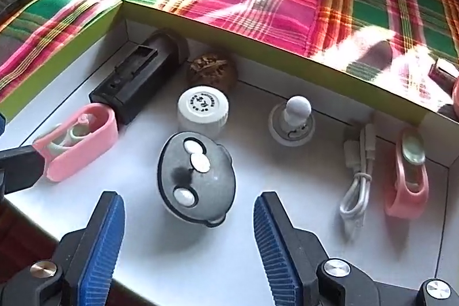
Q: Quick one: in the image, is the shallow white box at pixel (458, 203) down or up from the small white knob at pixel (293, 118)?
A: Down
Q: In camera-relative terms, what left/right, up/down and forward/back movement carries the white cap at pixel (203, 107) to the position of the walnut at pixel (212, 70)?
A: Right 0.6cm, up 2.1cm and forward 1.2cm
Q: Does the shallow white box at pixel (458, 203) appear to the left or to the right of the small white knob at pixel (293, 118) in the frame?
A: Right
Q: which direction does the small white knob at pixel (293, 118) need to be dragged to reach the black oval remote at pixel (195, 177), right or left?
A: Left
